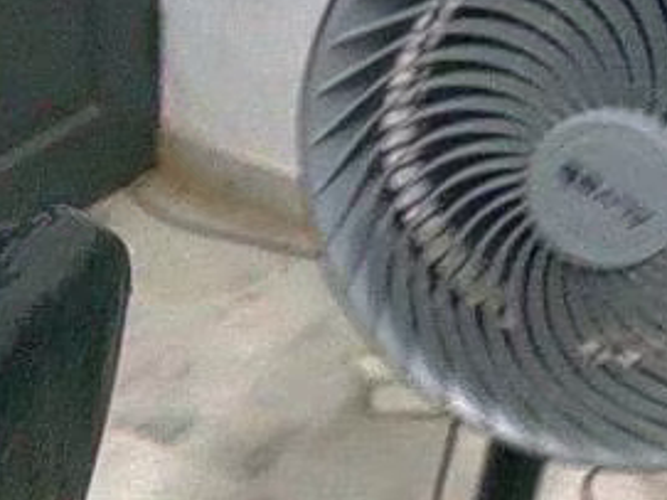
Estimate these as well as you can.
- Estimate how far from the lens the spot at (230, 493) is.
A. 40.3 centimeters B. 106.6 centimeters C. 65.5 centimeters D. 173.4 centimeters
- B
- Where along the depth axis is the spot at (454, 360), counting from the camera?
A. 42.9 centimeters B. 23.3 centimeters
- A
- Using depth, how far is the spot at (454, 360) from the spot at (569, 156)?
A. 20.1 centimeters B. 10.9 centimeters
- B
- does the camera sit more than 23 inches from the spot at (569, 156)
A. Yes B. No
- B
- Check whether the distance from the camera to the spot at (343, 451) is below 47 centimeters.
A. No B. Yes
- A
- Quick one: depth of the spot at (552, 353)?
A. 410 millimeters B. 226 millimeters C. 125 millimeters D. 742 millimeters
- A
